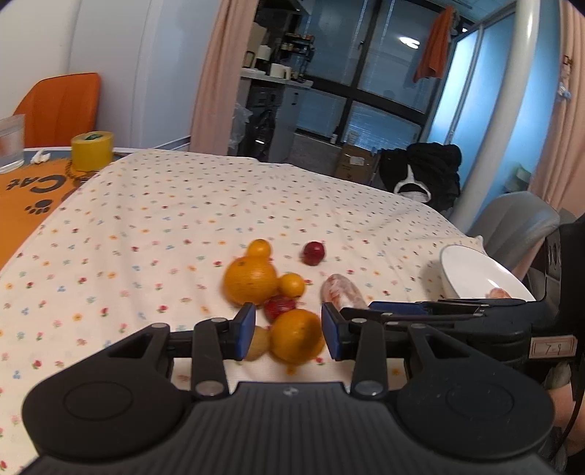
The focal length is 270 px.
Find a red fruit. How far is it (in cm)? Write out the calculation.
Pixel: (313, 251)
Edge pixels: (313, 241), (313, 265)
Size in the image = 265 - 241 = 24 px
Physical size ≈ 2.5 cm
Distance = focal length × physical size / size in the image = 270 × 2.5 / 24 = 28.1 cm
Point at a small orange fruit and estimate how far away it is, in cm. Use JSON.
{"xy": [291, 284], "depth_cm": 22.7}
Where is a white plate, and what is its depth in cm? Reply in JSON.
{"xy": [470, 274], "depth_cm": 33.5}
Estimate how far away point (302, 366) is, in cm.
18.5
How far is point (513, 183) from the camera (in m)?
1.02
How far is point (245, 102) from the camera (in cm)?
144.0
